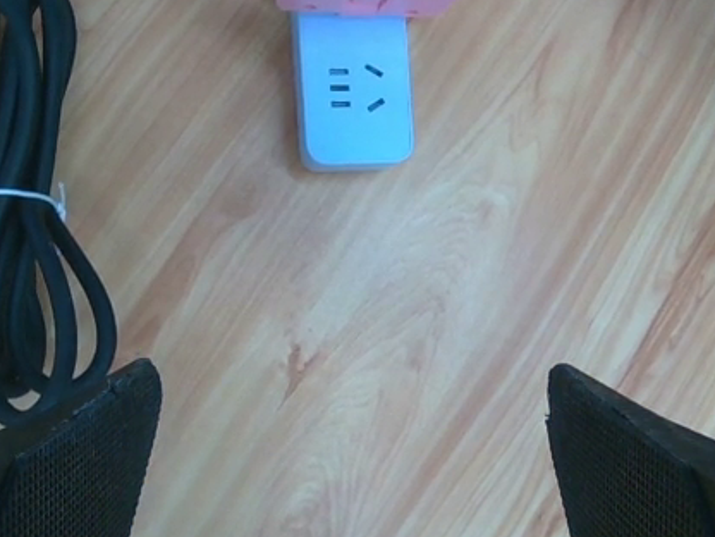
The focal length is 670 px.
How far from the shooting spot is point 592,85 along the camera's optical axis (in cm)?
32.0

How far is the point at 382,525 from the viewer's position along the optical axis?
11.47 inches

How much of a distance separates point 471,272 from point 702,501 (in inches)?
8.82

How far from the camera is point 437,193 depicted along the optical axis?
30.2 cm

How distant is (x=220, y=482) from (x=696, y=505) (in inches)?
8.89

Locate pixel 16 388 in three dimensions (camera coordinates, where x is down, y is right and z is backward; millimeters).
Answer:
(43, -123, -239)

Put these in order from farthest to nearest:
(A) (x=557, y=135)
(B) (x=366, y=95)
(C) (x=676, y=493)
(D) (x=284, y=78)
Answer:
(A) (x=557, y=135), (D) (x=284, y=78), (B) (x=366, y=95), (C) (x=676, y=493)

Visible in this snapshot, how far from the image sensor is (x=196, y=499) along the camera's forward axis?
0.274 metres

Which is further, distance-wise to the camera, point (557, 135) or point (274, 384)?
point (557, 135)

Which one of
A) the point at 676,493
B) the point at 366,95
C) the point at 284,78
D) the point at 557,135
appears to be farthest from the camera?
the point at 557,135

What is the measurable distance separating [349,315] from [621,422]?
0.621ft

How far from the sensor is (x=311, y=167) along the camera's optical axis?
0.280m

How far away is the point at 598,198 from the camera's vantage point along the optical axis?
319mm

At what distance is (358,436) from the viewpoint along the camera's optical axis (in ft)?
0.952

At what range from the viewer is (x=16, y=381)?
0.238 metres

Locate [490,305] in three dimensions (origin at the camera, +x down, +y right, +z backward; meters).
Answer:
(0.017, 0.061, -0.306)

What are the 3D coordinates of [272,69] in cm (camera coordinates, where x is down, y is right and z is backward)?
(-8.4, -3.6, -28.7)

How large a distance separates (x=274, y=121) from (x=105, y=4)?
0.081m

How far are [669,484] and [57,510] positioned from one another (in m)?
0.088

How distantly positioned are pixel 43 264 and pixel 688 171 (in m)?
0.292

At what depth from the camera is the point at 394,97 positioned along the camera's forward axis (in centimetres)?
27.0

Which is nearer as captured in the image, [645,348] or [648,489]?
[648,489]

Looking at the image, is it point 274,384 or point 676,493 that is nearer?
point 676,493
